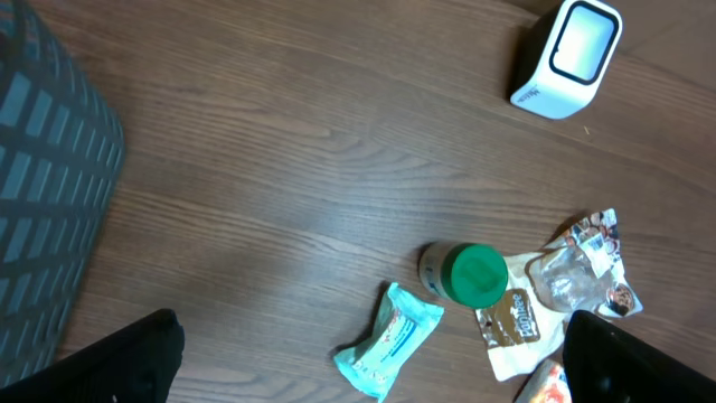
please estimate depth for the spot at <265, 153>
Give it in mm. Around 411mm
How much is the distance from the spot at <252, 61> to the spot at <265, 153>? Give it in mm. Around 109mm
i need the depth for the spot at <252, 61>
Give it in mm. Around 415mm
